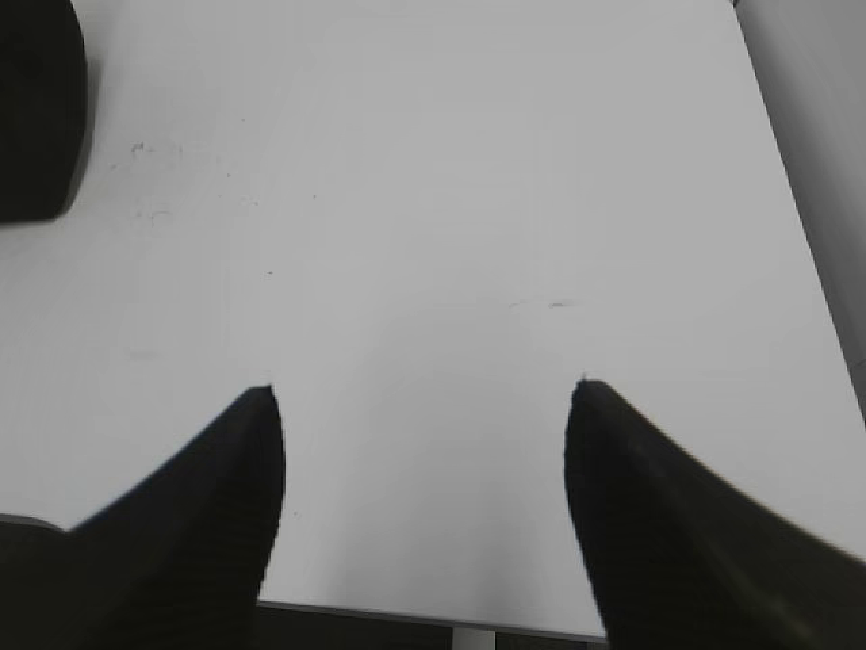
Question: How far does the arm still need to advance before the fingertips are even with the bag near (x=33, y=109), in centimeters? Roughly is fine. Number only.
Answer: 27

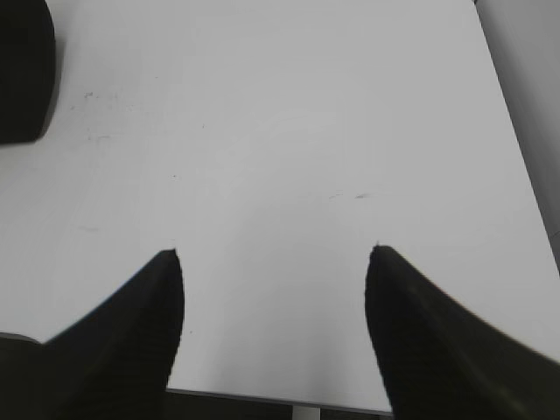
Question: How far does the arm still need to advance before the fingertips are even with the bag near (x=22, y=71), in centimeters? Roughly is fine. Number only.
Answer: 27

